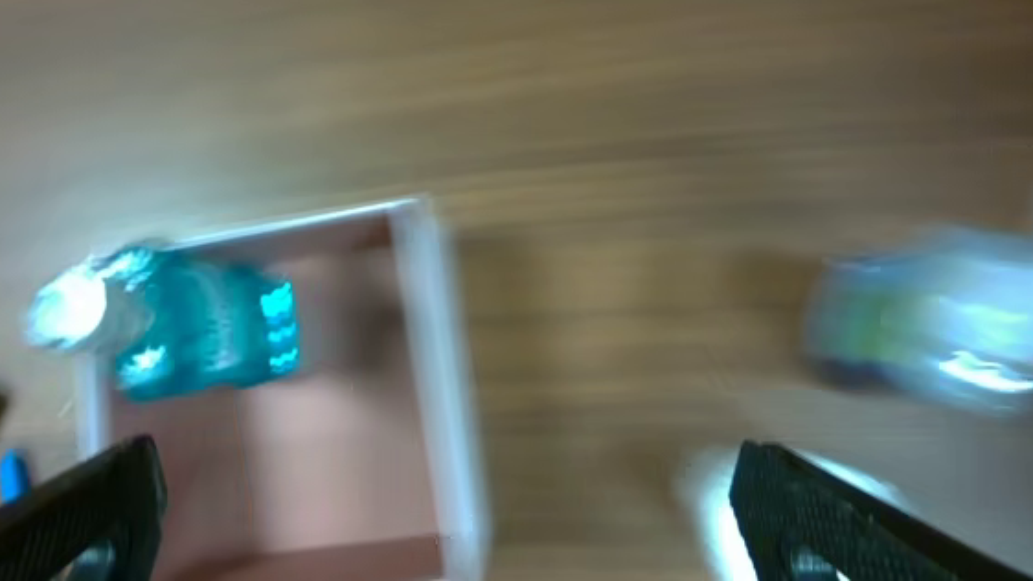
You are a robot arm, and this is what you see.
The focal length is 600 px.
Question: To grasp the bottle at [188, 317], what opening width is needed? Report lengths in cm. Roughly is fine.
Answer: 7 cm

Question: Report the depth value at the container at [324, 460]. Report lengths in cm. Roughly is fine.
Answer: 38 cm

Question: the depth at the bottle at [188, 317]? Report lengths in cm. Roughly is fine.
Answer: 28 cm

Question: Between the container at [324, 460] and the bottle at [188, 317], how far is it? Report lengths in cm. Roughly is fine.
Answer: 15 cm

